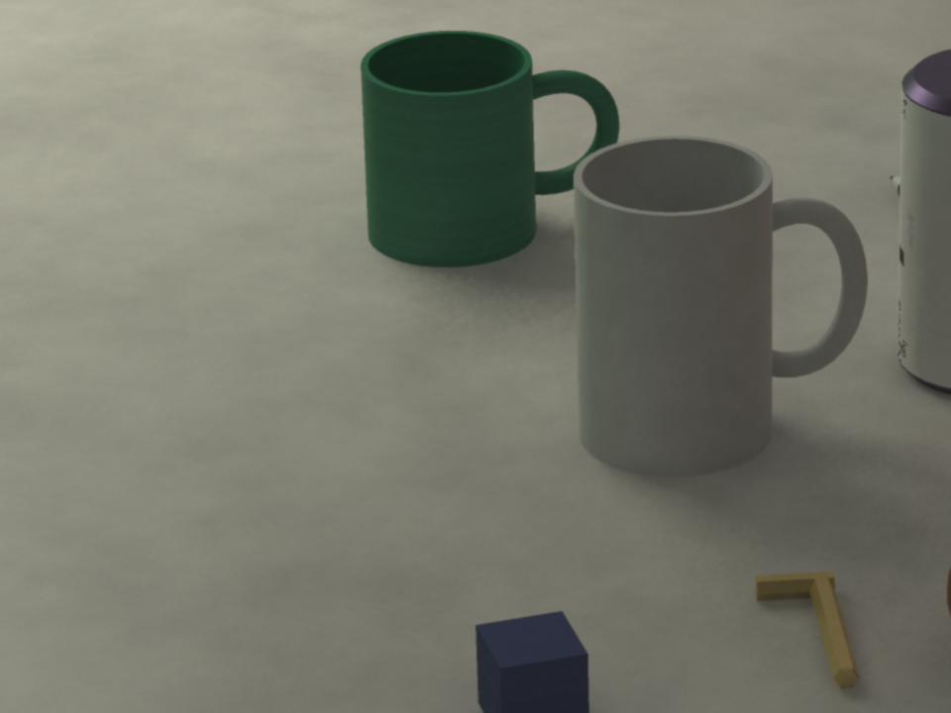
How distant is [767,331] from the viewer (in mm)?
1586

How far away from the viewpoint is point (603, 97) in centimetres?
176.9

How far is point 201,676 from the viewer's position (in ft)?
4.81

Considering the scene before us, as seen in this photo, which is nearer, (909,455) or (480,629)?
(480,629)

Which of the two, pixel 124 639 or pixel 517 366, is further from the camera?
pixel 517 366

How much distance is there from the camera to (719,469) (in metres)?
1.59

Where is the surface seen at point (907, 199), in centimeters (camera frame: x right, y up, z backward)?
(16.4, 5.9, -162.0)

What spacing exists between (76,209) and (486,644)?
0.47 m

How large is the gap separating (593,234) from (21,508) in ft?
0.77

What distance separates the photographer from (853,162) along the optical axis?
6.044 ft

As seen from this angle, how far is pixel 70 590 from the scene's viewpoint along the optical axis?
152.3 cm

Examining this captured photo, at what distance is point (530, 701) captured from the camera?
1414 mm

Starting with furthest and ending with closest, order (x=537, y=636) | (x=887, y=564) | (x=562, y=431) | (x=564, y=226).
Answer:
(x=564, y=226) > (x=562, y=431) > (x=887, y=564) > (x=537, y=636)

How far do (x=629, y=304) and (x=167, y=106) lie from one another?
16.51 inches

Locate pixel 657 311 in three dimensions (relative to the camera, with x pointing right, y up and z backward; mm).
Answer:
(66, 16, -1558)

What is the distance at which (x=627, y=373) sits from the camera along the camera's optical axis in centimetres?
157.4

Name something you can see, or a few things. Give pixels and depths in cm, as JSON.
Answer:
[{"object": "cube", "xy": [531, 665], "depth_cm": 140.8}, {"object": "mug", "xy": [461, 146], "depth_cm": 173.4}]

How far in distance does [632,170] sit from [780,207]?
61 millimetres
